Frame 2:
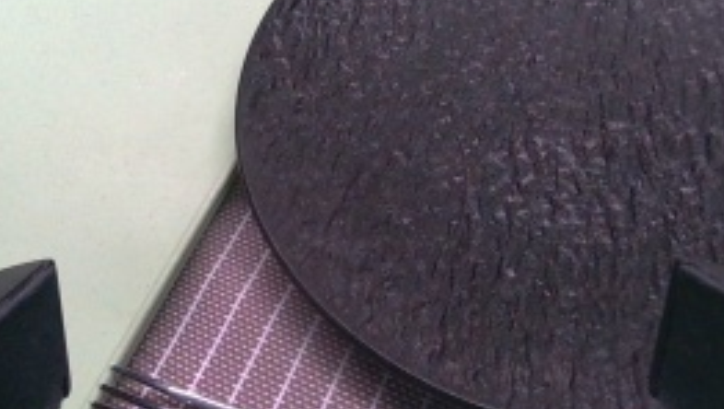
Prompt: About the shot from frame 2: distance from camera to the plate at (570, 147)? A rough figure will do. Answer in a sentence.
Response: It's roughly 20 cm from the lens.

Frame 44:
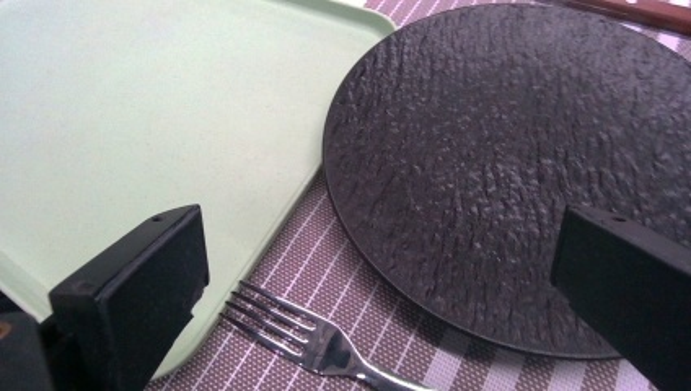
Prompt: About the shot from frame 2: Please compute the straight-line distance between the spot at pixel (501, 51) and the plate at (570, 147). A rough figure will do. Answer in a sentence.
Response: My estimate is 4 cm.

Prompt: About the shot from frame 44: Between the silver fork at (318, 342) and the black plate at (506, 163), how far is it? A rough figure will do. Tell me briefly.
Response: Best guess: 13 cm.

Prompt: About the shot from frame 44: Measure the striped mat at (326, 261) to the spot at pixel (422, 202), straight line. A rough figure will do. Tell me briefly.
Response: Approximately 6 cm.

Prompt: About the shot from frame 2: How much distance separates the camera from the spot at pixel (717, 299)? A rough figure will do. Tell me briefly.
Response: Around 8 cm.

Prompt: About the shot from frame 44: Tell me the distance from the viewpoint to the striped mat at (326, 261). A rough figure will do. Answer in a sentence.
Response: I'd say 18 cm.

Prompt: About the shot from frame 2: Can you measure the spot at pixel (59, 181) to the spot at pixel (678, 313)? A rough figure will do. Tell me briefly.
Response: Around 20 cm, point to point.

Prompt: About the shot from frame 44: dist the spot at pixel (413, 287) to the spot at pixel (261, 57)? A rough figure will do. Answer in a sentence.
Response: It's about 20 cm.

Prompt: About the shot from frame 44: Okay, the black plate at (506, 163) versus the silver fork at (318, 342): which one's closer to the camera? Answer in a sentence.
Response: That would be the silver fork.

